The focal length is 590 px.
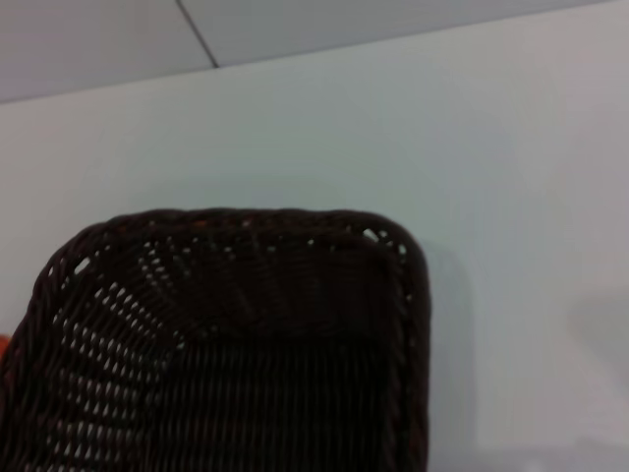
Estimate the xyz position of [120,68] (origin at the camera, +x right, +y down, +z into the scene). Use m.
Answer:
(-0.171, -0.144, 0.511)

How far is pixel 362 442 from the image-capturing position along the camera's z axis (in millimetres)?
328

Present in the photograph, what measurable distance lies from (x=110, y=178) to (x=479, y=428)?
0.331m

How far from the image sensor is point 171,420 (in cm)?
36.1

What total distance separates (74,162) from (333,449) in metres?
0.321

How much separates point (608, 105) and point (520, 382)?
0.647 feet

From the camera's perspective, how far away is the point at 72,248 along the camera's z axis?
12.61 inches

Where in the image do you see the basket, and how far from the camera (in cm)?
(258, 225), 29.4 cm

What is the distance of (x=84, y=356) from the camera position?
335 millimetres

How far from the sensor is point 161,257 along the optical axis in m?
0.329

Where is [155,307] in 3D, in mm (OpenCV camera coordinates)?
(-100, 42, 361)

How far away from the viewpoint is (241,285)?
0.339 m

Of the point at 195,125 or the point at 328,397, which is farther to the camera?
the point at 195,125

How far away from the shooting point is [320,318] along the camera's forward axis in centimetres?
35.4

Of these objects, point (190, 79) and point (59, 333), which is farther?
point (190, 79)

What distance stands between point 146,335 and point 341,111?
0.707ft

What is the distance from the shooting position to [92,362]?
1.116 ft
